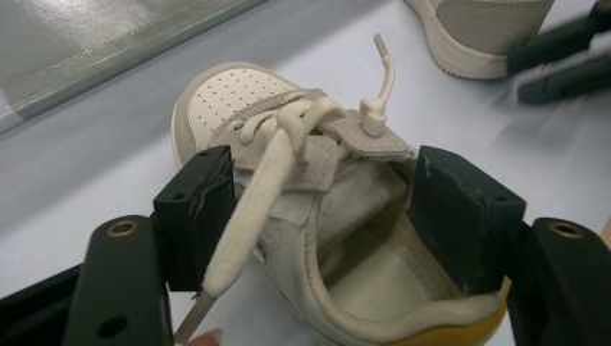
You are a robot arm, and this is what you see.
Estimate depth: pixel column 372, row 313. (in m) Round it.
About 0.13 m
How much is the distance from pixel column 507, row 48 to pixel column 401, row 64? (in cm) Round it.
About 6 cm
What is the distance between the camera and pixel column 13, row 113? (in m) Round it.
About 0.17 m
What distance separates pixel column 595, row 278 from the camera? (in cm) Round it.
About 5 cm
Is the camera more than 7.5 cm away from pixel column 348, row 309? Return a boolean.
True
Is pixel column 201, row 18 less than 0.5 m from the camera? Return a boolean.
True
